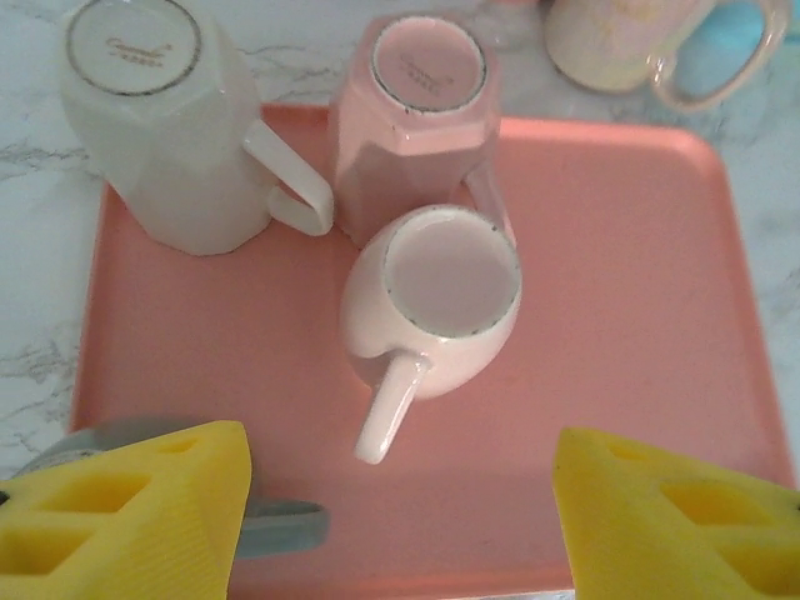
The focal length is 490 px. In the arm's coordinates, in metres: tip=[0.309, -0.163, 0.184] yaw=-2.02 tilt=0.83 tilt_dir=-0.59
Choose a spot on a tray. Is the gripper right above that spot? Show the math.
Tray: pixel (651, 286)
Spot straight below the gripper: (362, 448)
Gap right in the image ~ 0.180 m
Gap up in the image ~ 0.098 m
Image right, in the arm's axes = (cos(yaw), sin(yaw)) = (cos(-2.02), sin(-2.02)) = (-0.434, -0.901)
Image up, in the arm's axes = (-sin(yaw), cos(yaw)) = (0.901, -0.434)
Move = gap right * image right + gap up * image up = 0.180 * (-0.434, -0.901) + 0.098 * (0.901, -0.434) = (0.010, -0.205) m
New position = tip + move = (0.309, -0.163) + (0.010, -0.205) = (0.319, -0.368) m
Length of the move = sqrt(0.010**2 + (-0.205)**2) = 0.205 m
Lined up (within 0.02 m)? 0.205 >= 0.02, so no
